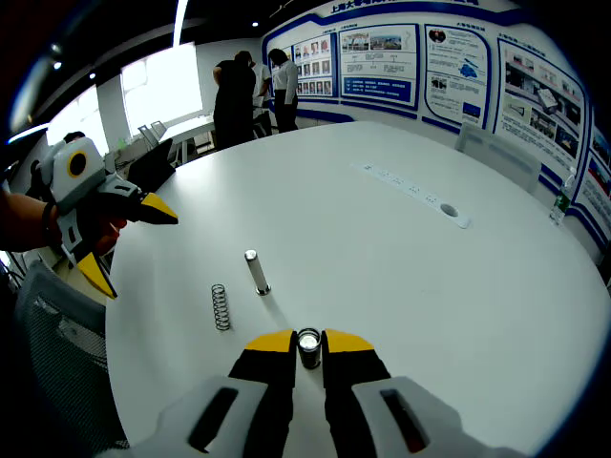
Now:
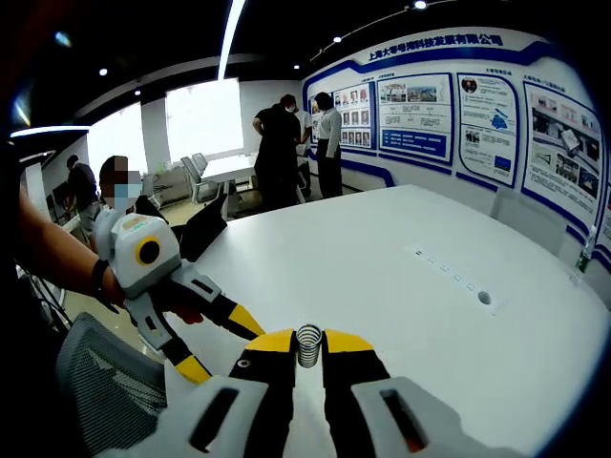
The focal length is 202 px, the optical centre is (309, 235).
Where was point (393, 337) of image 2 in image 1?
[335, 243]
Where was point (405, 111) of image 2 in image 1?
[367, 59]
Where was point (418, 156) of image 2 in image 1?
[381, 101]
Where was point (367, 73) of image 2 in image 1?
[328, 25]
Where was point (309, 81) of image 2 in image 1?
[269, 37]
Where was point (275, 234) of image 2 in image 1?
[219, 167]
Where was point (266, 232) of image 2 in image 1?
[211, 167]
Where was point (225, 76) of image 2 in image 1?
[181, 42]
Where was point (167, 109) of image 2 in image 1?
[123, 84]
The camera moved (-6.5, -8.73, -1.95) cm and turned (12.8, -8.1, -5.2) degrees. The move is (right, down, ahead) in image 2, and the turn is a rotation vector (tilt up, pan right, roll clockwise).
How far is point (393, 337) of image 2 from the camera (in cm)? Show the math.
In image 1: (335, 243)
Lens distortion: too large to triangulate
Depth by eye ≈ 26.7 cm
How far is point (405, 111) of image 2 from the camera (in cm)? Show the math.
In image 1: (367, 59)
Lens distortion: too large to triangulate
Depth by eye ≈ 194.9 cm
